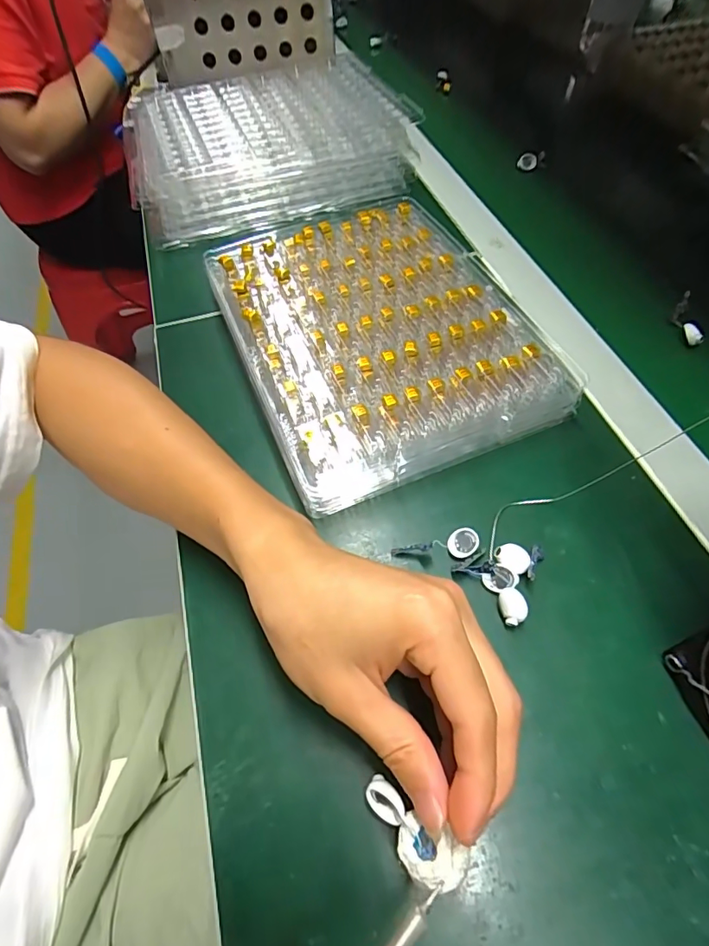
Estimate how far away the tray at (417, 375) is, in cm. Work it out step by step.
Opposite edges: (285, 468), (564, 356)
True span ~ 22.9 cm
Span in pixels = sqrt((564 - 285)**2 + (468 - 356)**2) = 301 px
Focal length ~ 490 px
Depth = focal length * true span / span in pixels = 490 * 22.9 / 301 = 37.3 cm
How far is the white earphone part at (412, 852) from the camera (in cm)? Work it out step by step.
Opposite edges: (365, 792), (464, 876)
True span ~ 5.3 cm
Span in pixels = sqrt((464 - 365)**2 + (876 - 792)**2) = 130 px
Depth = focal length * true span / span in pixels = 490 * 5.3 / 130 = 20.0 cm
